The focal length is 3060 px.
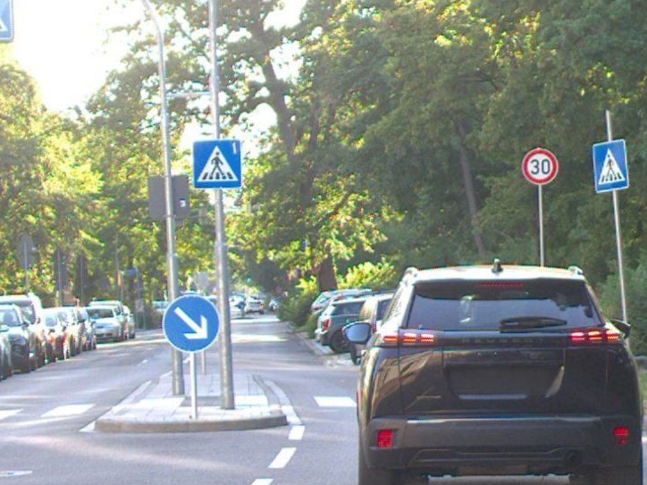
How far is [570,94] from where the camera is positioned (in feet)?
191

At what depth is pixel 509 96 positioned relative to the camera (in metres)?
68.1

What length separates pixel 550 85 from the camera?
59905mm

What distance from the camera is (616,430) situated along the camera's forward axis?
1795cm

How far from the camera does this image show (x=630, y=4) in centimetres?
5012

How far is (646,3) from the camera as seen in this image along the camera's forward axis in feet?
164
